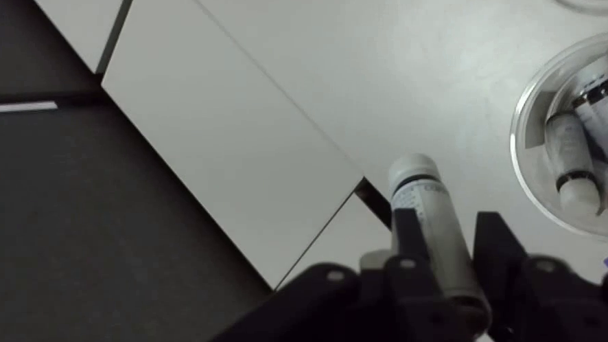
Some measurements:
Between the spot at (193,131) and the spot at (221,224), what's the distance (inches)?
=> about 4.3 inches
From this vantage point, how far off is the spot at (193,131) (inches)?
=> about 22.8 inches
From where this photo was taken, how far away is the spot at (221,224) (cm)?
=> about 57.9 centimeters
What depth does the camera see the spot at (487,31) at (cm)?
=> about 37.1 centimeters
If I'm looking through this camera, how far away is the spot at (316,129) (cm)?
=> about 48.0 centimeters
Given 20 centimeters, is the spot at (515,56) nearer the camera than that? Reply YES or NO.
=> NO
